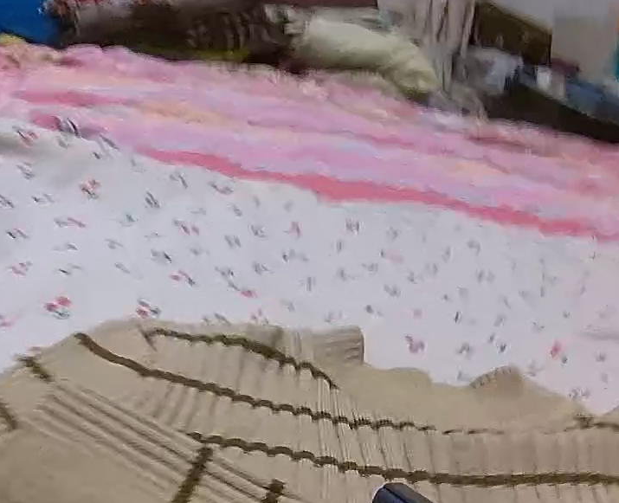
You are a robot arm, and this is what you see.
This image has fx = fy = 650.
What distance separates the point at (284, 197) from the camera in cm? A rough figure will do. About 53 cm.
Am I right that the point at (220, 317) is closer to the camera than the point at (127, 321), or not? No.
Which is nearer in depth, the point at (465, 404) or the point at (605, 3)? The point at (465, 404).
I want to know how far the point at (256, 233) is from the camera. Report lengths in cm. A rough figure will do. About 46 cm.
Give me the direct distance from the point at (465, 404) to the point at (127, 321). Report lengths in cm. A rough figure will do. About 16 cm.
